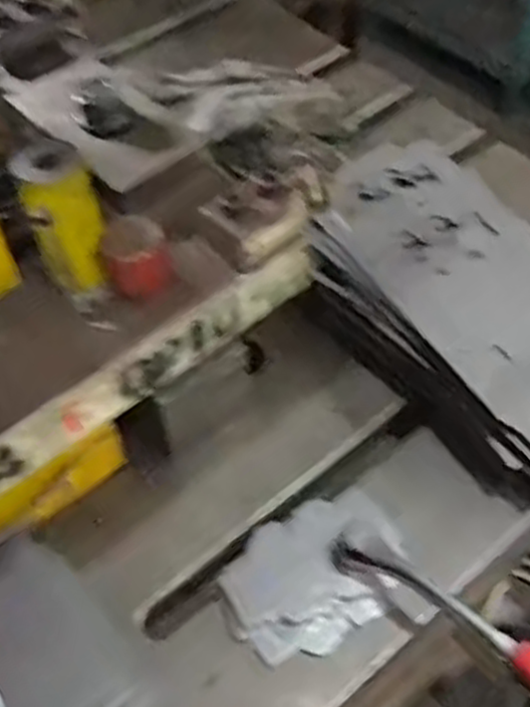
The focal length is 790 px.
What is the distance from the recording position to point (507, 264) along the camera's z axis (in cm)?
62.1

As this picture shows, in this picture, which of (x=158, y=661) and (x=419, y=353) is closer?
(x=158, y=661)

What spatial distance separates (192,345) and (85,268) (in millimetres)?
86

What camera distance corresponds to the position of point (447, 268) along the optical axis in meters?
0.624

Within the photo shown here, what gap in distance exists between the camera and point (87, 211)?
1.624 ft

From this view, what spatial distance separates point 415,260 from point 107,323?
25.8 cm

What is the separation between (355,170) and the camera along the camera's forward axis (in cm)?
69.2

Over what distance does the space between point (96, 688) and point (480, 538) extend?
281 millimetres

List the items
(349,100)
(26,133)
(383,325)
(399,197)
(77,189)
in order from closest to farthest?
(77,189) < (26,133) < (383,325) < (399,197) < (349,100)

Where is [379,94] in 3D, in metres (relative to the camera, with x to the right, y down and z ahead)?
(0.125, -0.285, 0.870)

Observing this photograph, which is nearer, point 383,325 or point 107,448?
point 107,448

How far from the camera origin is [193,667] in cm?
51.1

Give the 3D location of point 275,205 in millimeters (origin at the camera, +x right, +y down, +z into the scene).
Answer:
(7, -96, 517)

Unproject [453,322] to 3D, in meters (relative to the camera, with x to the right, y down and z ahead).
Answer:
(0.140, -0.023, 0.589)

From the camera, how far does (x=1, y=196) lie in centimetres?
51.7

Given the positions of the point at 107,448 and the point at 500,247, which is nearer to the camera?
the point at 107,448

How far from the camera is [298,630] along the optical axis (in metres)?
0.513

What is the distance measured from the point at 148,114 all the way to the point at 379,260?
211 millimetres

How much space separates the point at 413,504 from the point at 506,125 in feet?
7.507

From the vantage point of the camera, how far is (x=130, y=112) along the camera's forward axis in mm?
599

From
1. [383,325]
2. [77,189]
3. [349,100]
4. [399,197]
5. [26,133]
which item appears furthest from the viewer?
[349,100]

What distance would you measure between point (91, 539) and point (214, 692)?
13.4 cm

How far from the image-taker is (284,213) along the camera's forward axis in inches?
20.75
